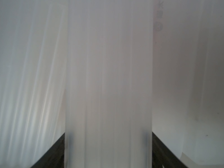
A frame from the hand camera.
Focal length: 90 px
Need depth of point (28, 110) from the camera.
A: 6.4 centimeters
B: 11.1 centimeters
C: 3.7 centimeters
D: 2.1 centimeters
Answer: B
Depth-wise, which is further back, point (39, 104) or point (77, 158)?
A: point (39, 104)
B: point (77, 158)
Answer: A
Need depth of point (199, 142) from the camera.
A: 5.9 centimeters
B: 12.8 centimeters
Answer: B
How much distance separates the camera from point (28, 137)?
A: 6.2 centimeters
B: 38.3 centimeters
C: 20.9 centimeters
D: 11.4 centimeters
Answer: D
Determine whether point (213, 104) is located at a distance greater than 20 centimeters from the camera.
A: No
B: Yes
Answer: A
How far is point (39, 104) from point (199, 142)?
A: 20.9 centimeters
B: 34.7 centimeters
C: 12.6 centimeters
Answer: A
Tell me how far into the scene point (178, 26) sits, measured from the camera.
A: 16.9 centimeters
B: 11.3 centimeters
C: 5.1 centimeters
D: 7.6 centimeters
Answer: B
